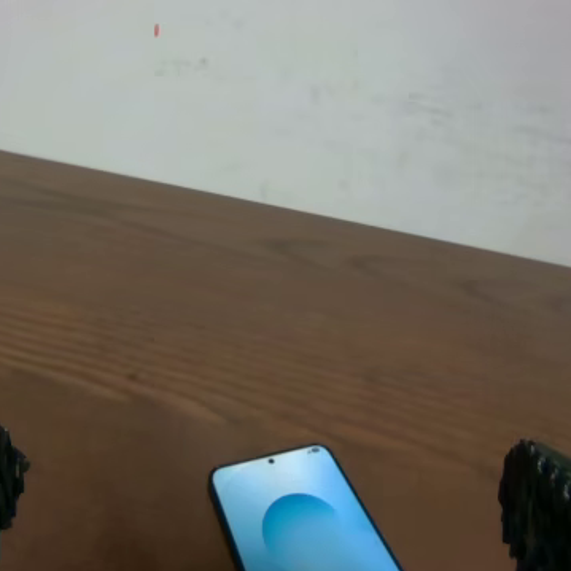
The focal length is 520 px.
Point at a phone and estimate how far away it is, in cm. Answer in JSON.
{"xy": [296, 524], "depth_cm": 25.8}
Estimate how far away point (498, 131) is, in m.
0.543
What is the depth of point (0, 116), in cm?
59.6
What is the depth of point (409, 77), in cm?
52.5
